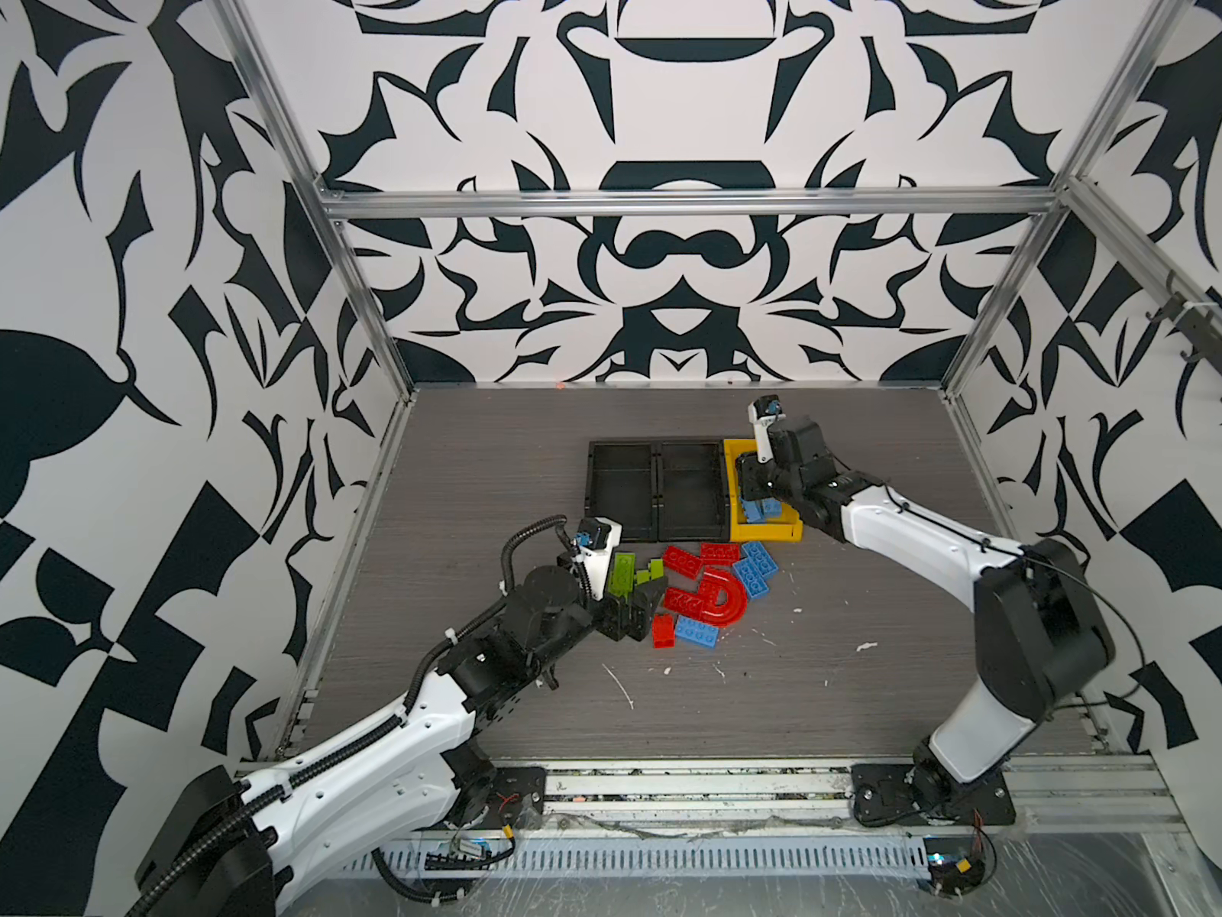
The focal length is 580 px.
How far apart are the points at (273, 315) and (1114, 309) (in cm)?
124.3
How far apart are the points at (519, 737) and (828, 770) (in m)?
0.43
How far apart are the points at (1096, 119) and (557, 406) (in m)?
1.02
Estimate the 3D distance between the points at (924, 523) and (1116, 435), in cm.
49.2
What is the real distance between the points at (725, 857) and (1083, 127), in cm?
115.4
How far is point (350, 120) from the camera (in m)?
0.86
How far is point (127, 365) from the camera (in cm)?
61.4
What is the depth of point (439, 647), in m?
0.60
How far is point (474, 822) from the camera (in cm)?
72.2
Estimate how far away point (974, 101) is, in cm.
84.8
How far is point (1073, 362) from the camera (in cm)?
94.0
